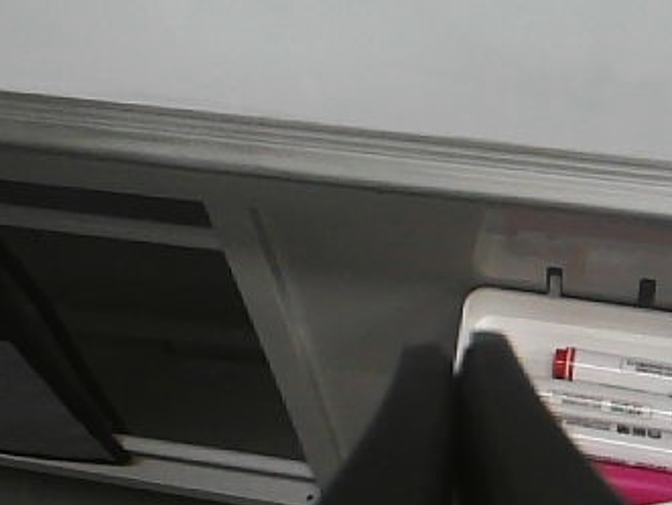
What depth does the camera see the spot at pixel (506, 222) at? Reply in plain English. In this image, the depth of the spot at pixel (506, 222) is roughly 335mm.
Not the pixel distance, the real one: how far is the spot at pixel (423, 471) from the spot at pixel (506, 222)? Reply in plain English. The straight-line distance between the spot at pixel (423, 471) and the spot at pixel (506, 222) is 255mm.
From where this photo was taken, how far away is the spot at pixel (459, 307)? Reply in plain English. By my estimate, the spot at pixel (459, 307) is 464mm from the camera.
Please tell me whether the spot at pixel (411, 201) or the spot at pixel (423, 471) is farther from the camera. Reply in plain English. Checking the spot at pixel (411, 201) against the spot at pixel (423, 471), the farther from the camera turns out to be the spot at pixel (411, 201).
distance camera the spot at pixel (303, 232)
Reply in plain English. The range from the camera to the spot at pixel (303, 232) is 437mm.
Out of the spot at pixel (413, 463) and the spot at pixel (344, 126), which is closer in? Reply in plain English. Between the spot at pixel (413, 463) and the spot at pixel (344, 126), the one closer to the camera is the spot at pixel (413, 463).
